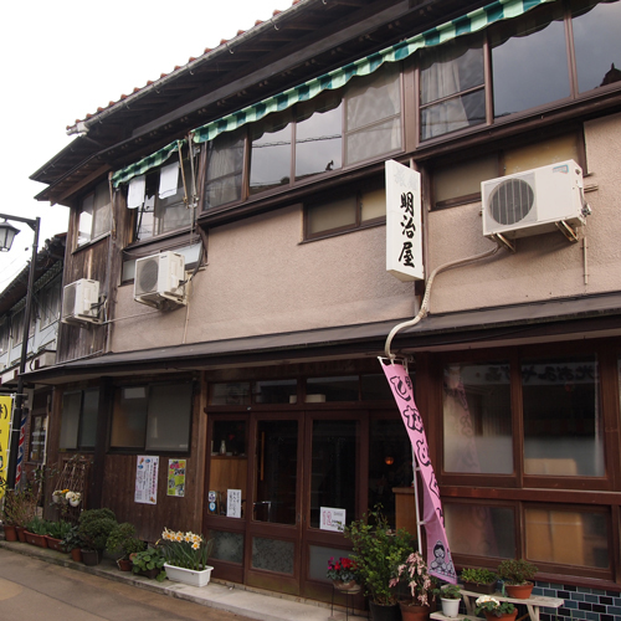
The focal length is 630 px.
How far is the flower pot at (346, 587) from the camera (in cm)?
747.3
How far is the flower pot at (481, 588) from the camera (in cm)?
651.2
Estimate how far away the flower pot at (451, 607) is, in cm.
654.7
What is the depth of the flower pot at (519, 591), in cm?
625.0
